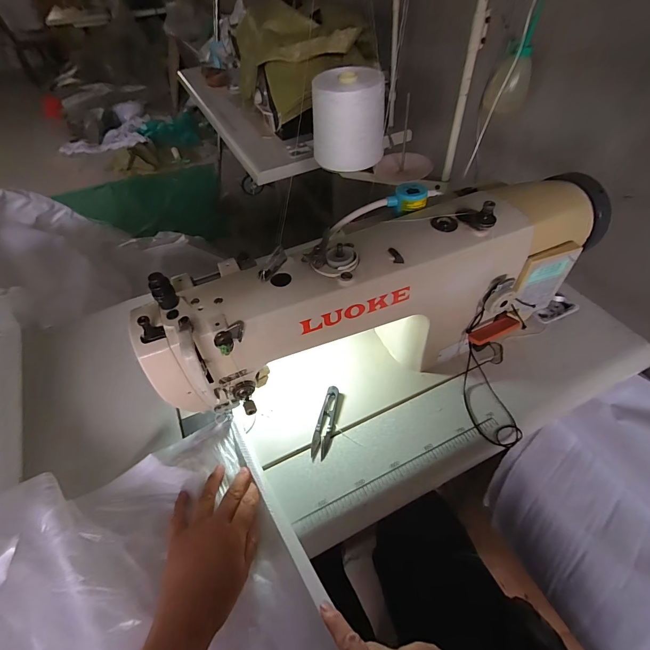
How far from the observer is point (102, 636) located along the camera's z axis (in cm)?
32.1

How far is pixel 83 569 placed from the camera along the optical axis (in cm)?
34.3

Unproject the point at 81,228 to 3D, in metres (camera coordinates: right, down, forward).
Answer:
(-1.014, -0.402, 1.449)

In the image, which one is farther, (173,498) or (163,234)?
(163,234)

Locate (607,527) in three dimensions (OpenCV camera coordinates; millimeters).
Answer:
(454, 326, 560)

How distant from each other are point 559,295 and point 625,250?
622mm

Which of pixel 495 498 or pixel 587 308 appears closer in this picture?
pixel 587 308

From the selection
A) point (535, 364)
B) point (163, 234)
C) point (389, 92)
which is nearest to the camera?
point (535, 364)

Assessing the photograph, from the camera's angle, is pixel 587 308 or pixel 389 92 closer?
pixel 587 308

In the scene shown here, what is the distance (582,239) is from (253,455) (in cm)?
51.9

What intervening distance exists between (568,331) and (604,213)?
0.20 m

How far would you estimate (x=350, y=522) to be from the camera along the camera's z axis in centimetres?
41.0

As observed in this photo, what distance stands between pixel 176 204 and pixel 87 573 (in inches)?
105.25

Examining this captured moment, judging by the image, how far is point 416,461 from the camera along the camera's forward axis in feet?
1.47

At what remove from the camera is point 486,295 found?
443mm

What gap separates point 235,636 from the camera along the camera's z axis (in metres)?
0.34

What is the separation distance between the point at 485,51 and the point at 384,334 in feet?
1.74

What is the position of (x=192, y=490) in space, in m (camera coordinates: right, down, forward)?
(-0.162, 0.201, 0.424)

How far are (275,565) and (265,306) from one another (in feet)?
0.93

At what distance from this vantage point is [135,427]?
491 mm

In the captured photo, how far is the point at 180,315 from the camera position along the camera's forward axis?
0.33 m

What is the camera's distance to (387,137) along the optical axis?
43.90 inches

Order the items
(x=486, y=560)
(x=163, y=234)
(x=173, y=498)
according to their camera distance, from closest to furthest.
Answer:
(x=173, y=498)
(x=486, y=560)
(x=163, y=234)
